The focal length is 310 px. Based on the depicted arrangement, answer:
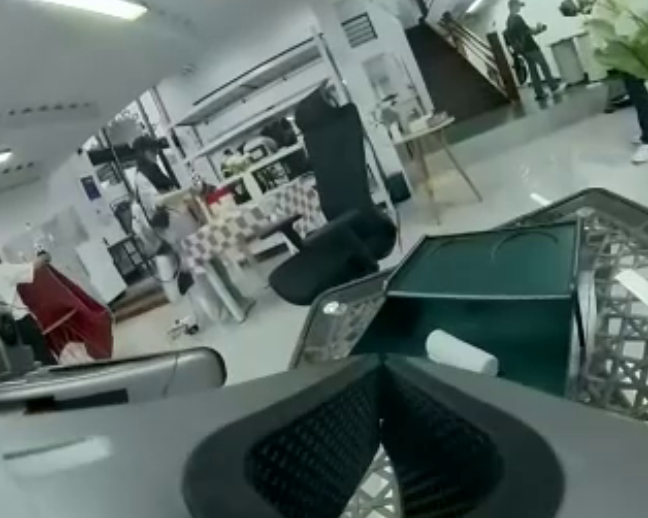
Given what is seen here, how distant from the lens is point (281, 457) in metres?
0.079

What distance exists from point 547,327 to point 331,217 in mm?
1360

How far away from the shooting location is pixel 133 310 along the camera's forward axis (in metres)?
4.495

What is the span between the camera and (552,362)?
0.881 feet

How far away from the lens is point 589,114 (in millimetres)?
2734

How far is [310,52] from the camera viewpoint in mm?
2686

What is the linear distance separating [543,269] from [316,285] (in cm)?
97.1

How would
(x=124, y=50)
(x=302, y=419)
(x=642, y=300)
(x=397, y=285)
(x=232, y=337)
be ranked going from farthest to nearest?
(x=124, y=50) → (x=232, y=337) → (x=397, y=285) → (x=642, y=300) → (x=302, y=419)

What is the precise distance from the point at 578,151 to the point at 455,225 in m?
1.463

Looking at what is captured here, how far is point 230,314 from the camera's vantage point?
8.990 ft

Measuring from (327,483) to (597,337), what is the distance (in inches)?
12.93

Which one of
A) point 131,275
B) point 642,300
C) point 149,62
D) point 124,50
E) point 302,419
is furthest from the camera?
point 131,275

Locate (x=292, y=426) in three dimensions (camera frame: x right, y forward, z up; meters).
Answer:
(-0.009, 0.080, -0.044)

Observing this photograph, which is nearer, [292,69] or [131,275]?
[292,69]

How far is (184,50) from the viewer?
3.386 metres

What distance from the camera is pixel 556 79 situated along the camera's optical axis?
130.27 inches

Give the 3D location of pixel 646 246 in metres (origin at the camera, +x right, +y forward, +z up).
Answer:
(0.432, 0.287, 0.000)

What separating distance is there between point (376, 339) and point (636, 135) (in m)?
3.161

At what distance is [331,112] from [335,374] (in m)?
1.355

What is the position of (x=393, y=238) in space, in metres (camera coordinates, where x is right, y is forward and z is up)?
(0.297, 1.327, 0.087)

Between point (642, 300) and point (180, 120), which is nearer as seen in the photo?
point (642, 300)

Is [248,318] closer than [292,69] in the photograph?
Yes

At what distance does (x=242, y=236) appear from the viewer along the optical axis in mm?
2054
